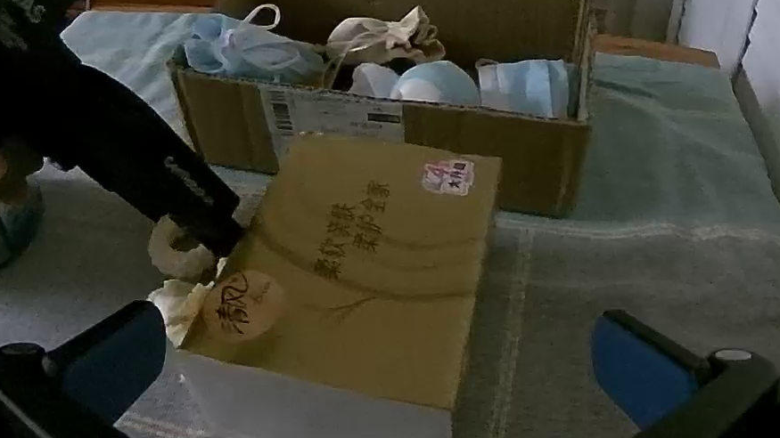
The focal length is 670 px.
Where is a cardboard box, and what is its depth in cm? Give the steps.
Pixel: (371, 237)
Opposite edges: (219, 279), (471, 324)
Apparent span = √((471 - 219)² + (324 - 279)²) = 256 px
Real span ≈ 9.1 cm
Distance from the camera = focal length · real span / apparent span = 670 · 9.1 / 256 = 23.8 cm
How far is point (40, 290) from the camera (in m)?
0.313
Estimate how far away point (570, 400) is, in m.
0.255
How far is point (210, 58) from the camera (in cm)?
35.2
